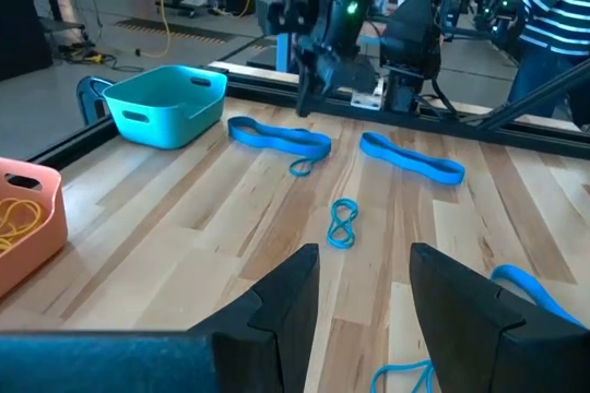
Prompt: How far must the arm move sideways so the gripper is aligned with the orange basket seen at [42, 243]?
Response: left 9.1 in

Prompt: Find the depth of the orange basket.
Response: roughly 10.3 in

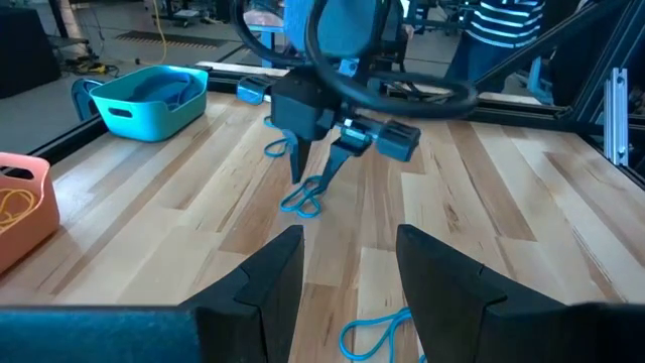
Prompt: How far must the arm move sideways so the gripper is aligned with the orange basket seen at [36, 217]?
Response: left 9.6 in

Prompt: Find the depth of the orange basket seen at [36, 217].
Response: roughly 10.3 in

